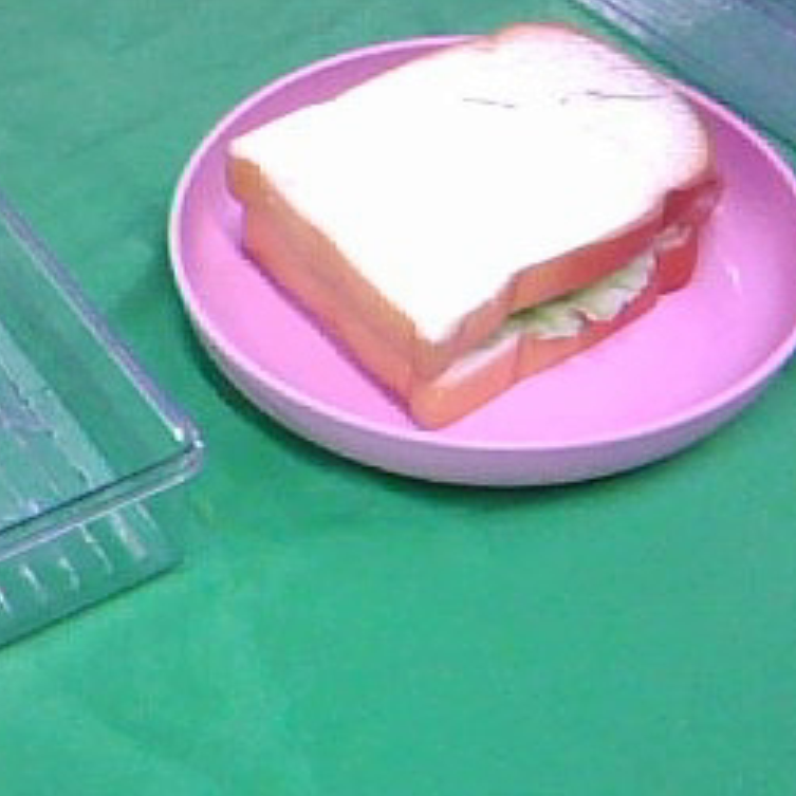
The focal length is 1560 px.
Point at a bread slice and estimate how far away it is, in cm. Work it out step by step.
Location: (515, 169)
Edges: (300, 301), (689, 107)
Apparent span = √((689 − 300)² + (301 − 107)²) = 435 px
Real span ≈ 14.2 cm
Distance from the camera = focal length × real span / apparent span = 1560 × 14.2 / 435 = 50.9 cm
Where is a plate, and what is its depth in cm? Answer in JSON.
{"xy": [648, 391], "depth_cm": 49.7}
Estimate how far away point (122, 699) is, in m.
0.434
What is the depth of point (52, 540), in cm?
41.9
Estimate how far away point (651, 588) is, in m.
0.455
